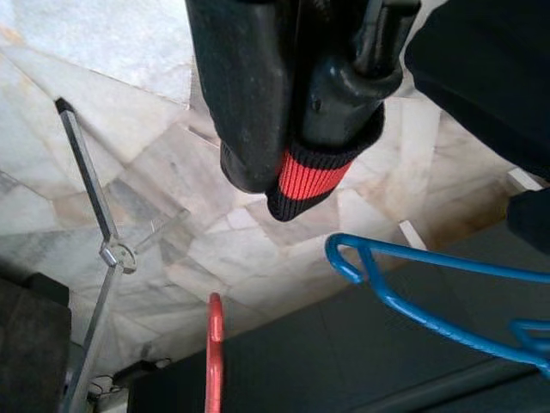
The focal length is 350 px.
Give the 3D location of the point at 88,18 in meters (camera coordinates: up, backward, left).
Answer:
(0.359, -0.689, 0.374)

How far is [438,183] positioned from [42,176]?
1069 mm

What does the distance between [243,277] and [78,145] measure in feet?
1.67

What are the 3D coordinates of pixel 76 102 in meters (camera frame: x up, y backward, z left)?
(0.225, -0.805, 0.463)

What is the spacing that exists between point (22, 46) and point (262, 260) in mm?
707

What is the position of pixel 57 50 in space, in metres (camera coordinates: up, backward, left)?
(0.306, -0.712, 0.450)

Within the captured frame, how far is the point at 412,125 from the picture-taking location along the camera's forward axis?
1.05m

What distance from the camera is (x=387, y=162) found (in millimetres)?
1027

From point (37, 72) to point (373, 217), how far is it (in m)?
0.86

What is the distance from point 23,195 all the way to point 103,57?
17.99 inches

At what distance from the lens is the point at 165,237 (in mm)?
998

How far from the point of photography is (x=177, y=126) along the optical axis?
928mm

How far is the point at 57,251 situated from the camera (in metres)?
0.97

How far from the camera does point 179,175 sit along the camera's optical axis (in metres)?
1.02

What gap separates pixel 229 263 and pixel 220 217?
14.3cm

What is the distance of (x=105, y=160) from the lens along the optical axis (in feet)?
3.07

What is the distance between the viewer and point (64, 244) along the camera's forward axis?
0.98 m

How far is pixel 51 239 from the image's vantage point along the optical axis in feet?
3.22
